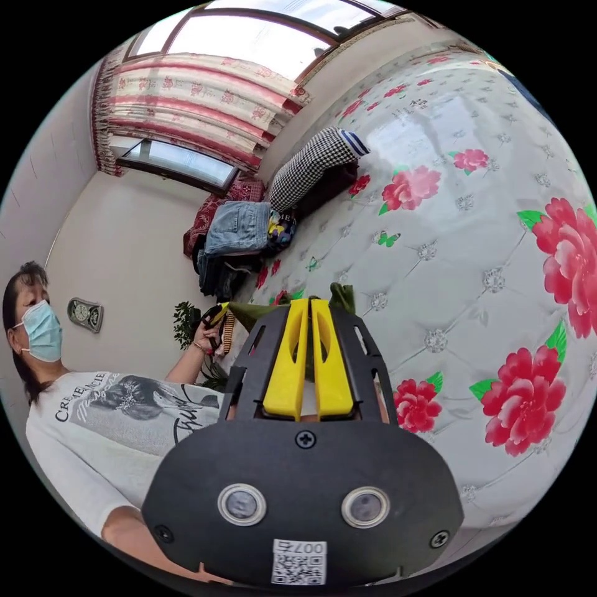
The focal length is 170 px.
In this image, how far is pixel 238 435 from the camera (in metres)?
0.045

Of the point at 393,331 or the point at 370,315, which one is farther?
the point at 370,315

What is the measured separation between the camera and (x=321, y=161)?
1.423ft

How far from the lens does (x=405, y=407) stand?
0.721ft

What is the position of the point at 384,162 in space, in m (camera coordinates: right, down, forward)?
(0.259, -0.434, 0.390)

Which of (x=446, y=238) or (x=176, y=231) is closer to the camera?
(x=446, y=238)

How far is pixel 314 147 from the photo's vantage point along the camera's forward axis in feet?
1.449

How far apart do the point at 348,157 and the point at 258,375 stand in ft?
2.020

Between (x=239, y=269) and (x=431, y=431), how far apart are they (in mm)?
1175

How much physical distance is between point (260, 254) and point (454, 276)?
911 millimetres

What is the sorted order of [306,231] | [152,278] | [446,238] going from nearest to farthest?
1. [446,238]
2. [306,231]
3. [152,278]

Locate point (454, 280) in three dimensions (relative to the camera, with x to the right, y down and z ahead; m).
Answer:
(0.244, -0.039, 0.209)

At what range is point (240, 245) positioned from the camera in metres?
0.830

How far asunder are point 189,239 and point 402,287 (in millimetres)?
2048

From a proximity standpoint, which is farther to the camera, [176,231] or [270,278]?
[176,231]

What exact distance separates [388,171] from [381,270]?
1.054 ft

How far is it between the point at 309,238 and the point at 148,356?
7.030 feet

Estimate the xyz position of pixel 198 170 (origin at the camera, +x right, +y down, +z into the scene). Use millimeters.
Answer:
(-1215, -1602, 1511)

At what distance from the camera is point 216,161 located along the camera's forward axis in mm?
1582

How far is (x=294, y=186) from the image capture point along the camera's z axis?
0.551 meters

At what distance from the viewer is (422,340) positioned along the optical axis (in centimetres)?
23.4

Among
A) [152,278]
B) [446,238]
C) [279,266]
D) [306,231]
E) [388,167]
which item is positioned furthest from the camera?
[152,278]

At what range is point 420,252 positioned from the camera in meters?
0.270
